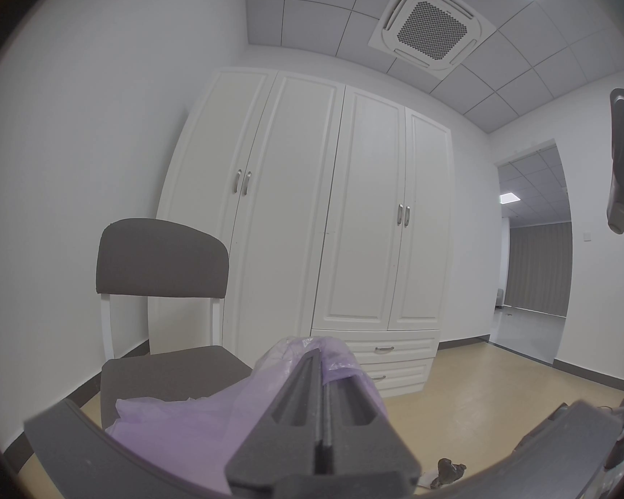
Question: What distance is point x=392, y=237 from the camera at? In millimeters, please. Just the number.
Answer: 887

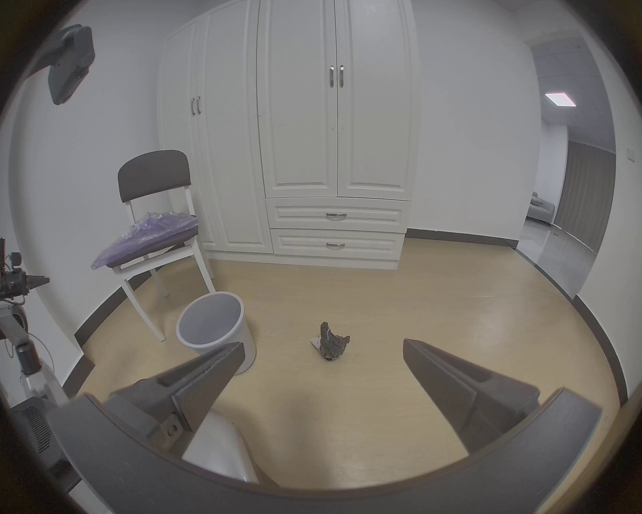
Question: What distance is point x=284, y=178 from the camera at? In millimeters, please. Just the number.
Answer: 857

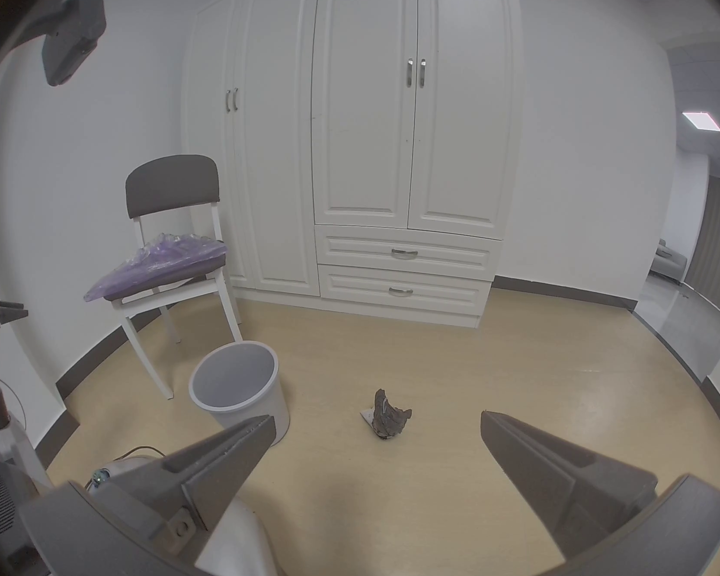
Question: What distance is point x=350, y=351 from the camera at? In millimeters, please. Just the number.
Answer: 887

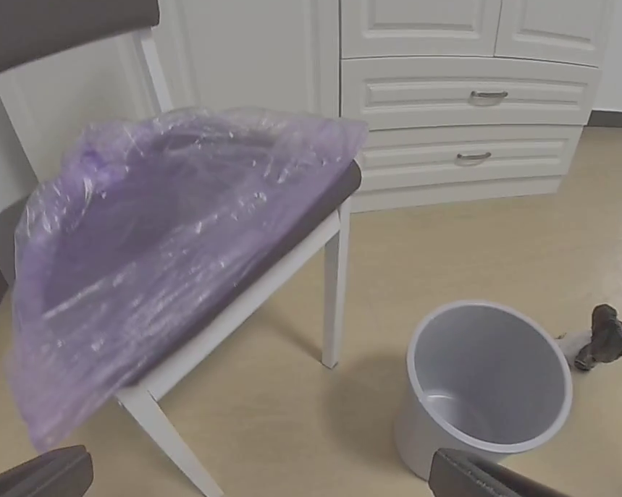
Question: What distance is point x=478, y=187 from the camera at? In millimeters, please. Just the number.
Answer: 1126

